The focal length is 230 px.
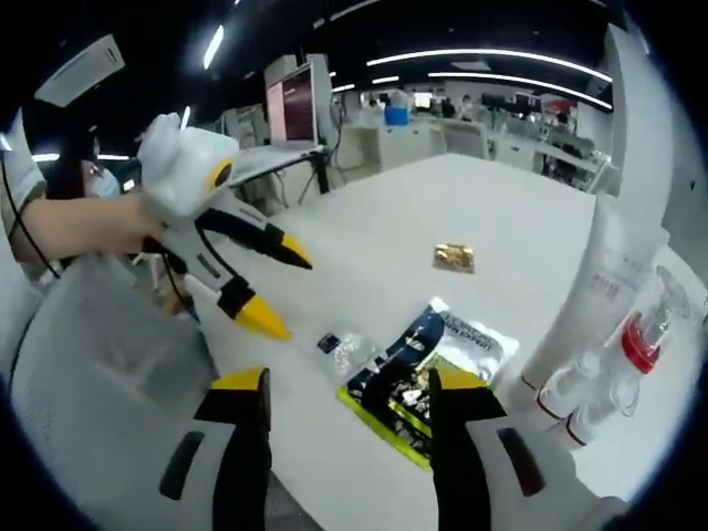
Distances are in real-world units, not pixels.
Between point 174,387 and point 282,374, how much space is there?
0.507 ft

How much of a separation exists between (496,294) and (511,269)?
71mm

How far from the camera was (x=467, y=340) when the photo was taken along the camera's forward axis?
0.216m

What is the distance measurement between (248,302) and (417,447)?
0.604 ft

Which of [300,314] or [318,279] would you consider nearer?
[300,314]

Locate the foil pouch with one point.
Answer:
[429,376]

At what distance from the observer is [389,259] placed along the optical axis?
14.05 inches

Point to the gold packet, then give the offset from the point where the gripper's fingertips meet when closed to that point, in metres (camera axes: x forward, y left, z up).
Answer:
[454,257], offset (0.212, -0.150, 0.070)

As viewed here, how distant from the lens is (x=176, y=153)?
0.376 feet

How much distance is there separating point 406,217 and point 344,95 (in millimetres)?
4986

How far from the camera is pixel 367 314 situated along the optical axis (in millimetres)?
274

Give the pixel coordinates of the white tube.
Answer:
[592,299]

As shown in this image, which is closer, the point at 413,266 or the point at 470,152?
the point at 413,266

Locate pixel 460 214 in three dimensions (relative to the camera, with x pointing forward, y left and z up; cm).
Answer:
(45.5, -23.7, 11.3)

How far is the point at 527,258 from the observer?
311 mm

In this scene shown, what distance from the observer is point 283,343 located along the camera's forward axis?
0.828 ft

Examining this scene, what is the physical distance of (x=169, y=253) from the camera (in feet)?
0.523

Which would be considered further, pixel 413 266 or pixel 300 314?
pixel 413 266

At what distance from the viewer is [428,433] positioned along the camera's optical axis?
0.496 ft

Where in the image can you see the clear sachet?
(343, 345)

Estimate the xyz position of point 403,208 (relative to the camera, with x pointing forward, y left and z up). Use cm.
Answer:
(50.0, -11.7, 12.9)
